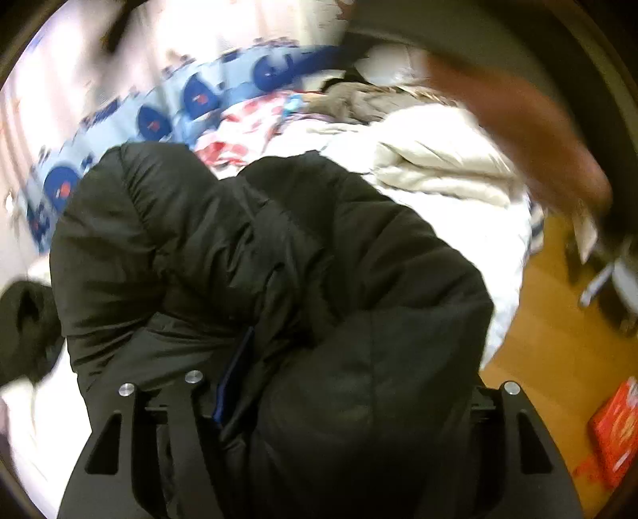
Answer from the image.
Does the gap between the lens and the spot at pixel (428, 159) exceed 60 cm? nope
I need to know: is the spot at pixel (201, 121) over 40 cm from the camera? yep
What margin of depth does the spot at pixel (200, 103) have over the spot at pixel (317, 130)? 10.4 cm
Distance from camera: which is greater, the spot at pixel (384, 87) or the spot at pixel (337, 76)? the spot at pixel (337, 76)
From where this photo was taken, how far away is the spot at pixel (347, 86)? 69.0 cm
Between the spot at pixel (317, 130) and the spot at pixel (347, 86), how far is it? 23.2 cm
